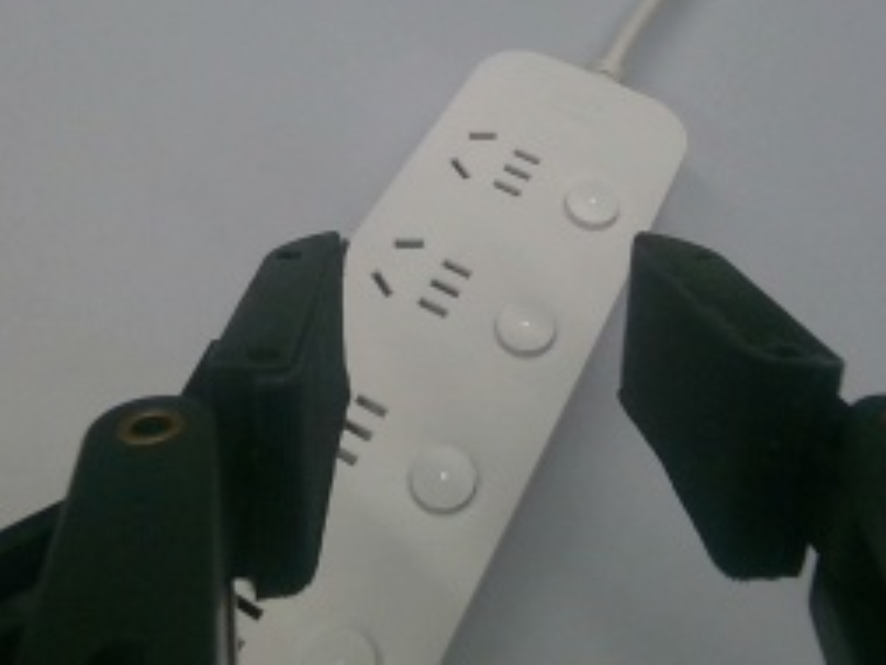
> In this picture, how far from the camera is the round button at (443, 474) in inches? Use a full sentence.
The depth of the round button at (443, 474) is 6.5 inches.
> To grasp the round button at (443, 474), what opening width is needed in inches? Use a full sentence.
Edge to edge, the round button at (443, 474) spans 0.5 inches.
